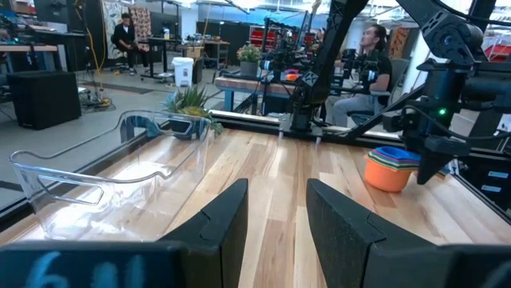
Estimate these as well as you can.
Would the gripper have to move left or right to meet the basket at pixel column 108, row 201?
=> Left.
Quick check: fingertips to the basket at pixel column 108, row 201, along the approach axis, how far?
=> 6.7 inches.
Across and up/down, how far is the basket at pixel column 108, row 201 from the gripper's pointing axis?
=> 7.4 inches to the left, 4.4 inches down.
